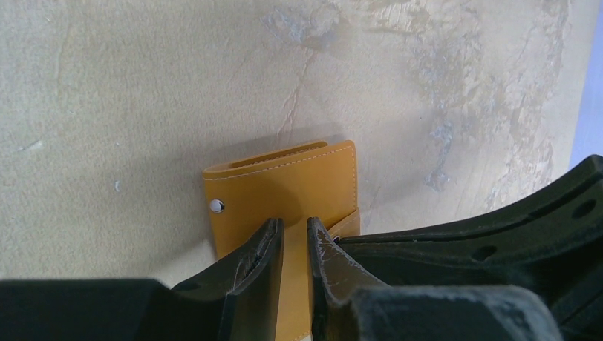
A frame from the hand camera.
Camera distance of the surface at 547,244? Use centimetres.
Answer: About 9.2 centimetres.
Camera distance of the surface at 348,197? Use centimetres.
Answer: About 17.6 centimetres.
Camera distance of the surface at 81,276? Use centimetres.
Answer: About 12.4 centimetres.
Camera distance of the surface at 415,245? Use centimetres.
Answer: About 13.7 centimetres.
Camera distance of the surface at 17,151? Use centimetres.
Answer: About 10.6 centimetres.
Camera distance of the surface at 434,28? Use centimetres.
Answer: About 21.6 centimetres.
